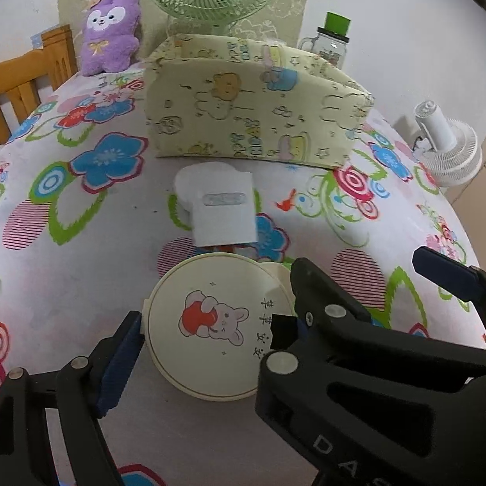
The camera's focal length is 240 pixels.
Q1. With the gripper opened to 4 cm, will the round cream disc at pixel x=199, y=373 fit between the fingers? Answer yes or no.
A1. No

Q2. What is the depth value of the metal label at pixel x=224, y=199? A rough figure will do.
A2. 14 cm

Q3. Which one's nearer, the flowered tablecloth at pixel x=58, y=290 or the round cream disc at pixel x=199, y=373?
A3. The round cream disc

Q4. I'd like to know the distance between the round cream disc at pixel x=199, y=373 and the flowered tablecloth at pixel x=58, y=290. A rough figure will do.
A4. 12 cm

